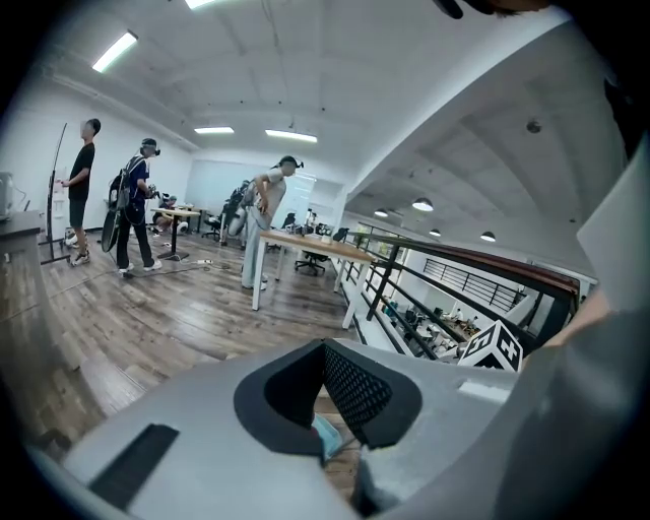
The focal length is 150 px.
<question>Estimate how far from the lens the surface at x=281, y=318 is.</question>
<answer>about 4.6 feet</answer>
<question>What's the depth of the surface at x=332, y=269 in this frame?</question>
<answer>about 12.3 feet</answer>
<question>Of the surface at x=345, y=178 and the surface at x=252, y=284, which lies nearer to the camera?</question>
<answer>the surface at x=252, y=284</answer>
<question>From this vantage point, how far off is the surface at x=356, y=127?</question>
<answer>about 10.0 feet</answer>
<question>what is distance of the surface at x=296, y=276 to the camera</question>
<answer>about 8.6 feet</answer>
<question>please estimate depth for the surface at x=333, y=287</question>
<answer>about 8.3 feet</answer>
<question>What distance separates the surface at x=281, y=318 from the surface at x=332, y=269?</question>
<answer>about 8.0 feet</answer>
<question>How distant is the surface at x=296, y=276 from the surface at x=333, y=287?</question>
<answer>about 2.2 feet</answer>
